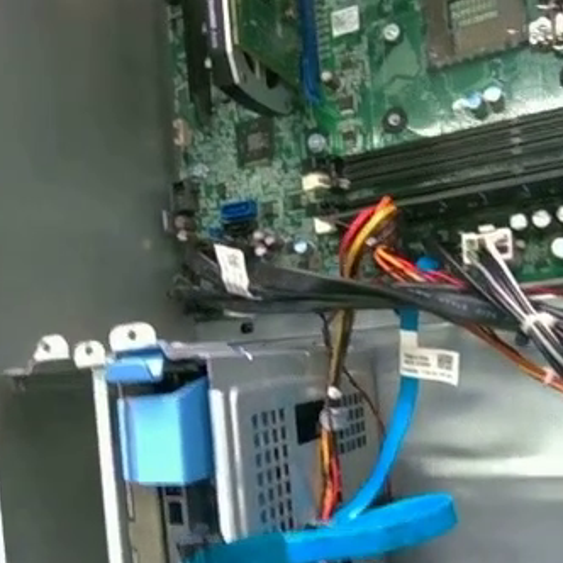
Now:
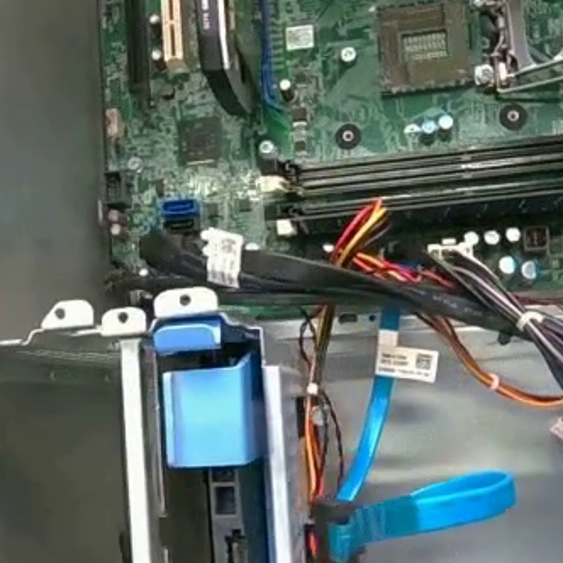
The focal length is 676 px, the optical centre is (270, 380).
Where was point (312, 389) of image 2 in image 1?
[331, 391]
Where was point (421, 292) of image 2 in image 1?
[427, 295]
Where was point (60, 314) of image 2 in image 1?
[46, 348]
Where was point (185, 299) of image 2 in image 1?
[132, 334]
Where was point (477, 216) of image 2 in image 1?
[523, 196]
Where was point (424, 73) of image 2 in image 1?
[472, 40]
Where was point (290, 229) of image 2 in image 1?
[328, 227]
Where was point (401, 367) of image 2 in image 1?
[423, 368]
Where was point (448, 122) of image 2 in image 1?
[496, 93]
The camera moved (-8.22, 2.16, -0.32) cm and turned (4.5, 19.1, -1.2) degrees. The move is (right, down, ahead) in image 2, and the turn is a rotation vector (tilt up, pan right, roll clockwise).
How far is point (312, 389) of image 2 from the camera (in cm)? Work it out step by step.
In image 1: (331, 391)
Lens distortion: small
Corrected for the turn = (331, 391) rotated by (-4.5, -19.1, 1.2) degrees = (101, 445)
Disparity in x = 101 - 312 = -211 px
Pixels from centre = 101 - 270 = -169 px
Depth = (focal length × move right - pixels from centre × move ahead) / disparity = (676 × (-8.22) - (-169) × (-0.32)) / (-211) = (-5556.72 - 54.08) / (-211) = -5610.8 / (-211) = 26.6 cm
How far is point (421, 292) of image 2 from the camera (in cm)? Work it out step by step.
In image 1: (427, 295)
Lens distortion: small
Corrected for the turn = (427, 295) rotated by (-4.5, -19.1, 1.2) degrees = (199, 351)
Disparity in x = 199 - 421 = -222 px
Pixels from centre = 199 - 270 = -71 px
Depth = (focal length × move right - pixels from centre × move ahead) / disparity = (676 × (-8.22) - (-71) × (-0.32)) / (-222) = (-5556.72 - 22.72) / (-222) = -5579.44 / (-222) = 25.1 cm
